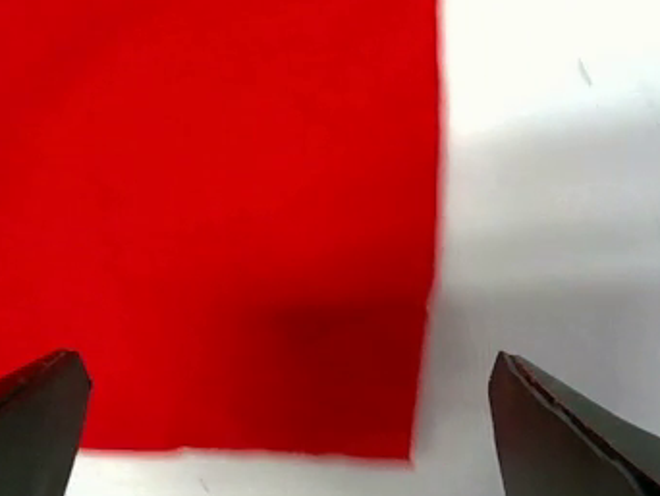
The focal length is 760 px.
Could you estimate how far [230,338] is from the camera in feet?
0.727

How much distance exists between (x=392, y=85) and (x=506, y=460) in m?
0.100

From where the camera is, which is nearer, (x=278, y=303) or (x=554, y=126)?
(x=554, y=126)

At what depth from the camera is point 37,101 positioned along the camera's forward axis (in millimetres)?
215

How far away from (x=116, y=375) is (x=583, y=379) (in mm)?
138

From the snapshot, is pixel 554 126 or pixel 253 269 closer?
pixel 554 126

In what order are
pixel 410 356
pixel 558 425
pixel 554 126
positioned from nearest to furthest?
pixel 558 425 → pixel 554 126 → pixel 410 356

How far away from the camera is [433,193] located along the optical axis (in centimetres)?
20.1

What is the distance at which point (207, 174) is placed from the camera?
211 millimetres

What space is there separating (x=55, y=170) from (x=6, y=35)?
0.039m

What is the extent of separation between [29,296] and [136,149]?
59 millimetres

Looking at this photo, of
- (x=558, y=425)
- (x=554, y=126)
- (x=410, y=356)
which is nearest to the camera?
(x=558, y=425)

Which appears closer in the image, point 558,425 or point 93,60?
point 558,425

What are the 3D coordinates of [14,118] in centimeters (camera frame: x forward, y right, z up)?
(21.7, -9.1, 3.7)

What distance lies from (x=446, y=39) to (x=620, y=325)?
0.087m

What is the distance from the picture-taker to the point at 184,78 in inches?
8.10

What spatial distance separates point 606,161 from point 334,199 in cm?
7.0

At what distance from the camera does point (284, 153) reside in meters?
0.206

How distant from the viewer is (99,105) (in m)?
0.212

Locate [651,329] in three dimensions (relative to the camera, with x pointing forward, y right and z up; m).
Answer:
(0.198, 0.084, -0.021)

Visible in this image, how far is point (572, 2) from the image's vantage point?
0.184 meters

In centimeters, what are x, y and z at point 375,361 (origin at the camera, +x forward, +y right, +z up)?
(21.5, 1.3, -3.3)

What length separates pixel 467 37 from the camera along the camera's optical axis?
190mm
